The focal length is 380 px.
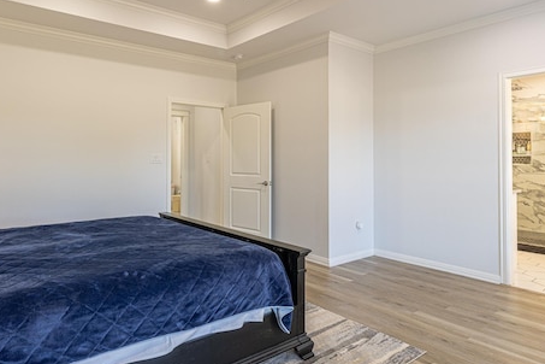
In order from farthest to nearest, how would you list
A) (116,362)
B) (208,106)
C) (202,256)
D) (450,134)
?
(208,106)
(450,134)
(202,256)
(116,362)

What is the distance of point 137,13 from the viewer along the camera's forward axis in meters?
3.81

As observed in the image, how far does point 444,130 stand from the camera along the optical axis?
4.25m

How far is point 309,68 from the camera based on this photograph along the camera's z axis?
4457 millimetres

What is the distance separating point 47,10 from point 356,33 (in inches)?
125

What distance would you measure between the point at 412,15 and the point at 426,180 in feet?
5.81

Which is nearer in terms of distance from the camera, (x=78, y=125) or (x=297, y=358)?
(x=297, y=358)

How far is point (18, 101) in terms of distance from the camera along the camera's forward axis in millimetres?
3589

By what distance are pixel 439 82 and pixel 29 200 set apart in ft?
14.9

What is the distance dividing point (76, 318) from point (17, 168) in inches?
113

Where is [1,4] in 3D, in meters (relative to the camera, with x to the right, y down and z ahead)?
(-2.44, -1.60, 3.08)

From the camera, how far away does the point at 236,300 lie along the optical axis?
2.04 meters

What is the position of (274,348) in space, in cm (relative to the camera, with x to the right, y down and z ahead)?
(0, 98, 227)

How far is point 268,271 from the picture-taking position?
7.28ft

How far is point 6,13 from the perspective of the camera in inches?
130

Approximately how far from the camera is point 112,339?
159cm

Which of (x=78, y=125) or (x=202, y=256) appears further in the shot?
(x=78, y=125)

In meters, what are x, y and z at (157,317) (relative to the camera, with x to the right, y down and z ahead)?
(-0.54, 0.63, 1.73)

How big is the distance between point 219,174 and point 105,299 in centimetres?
425

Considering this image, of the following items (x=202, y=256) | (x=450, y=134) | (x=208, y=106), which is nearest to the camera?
(x=202, y=256)

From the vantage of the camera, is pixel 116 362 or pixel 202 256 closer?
pixel 116 362

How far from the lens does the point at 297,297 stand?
2.36m

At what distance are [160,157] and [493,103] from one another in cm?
367
